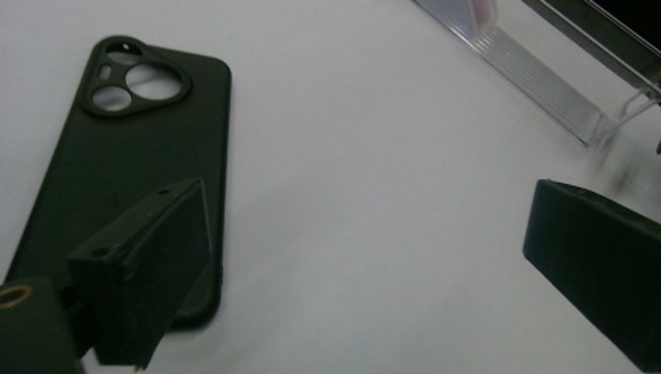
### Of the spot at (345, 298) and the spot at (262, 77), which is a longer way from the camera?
The spot at (262, 77).

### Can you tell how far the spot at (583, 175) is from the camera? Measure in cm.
31.1 centimetres.

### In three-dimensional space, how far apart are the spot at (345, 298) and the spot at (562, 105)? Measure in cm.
33.9 centimetres.

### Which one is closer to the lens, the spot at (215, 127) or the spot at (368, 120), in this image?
The spot at (215, 127).

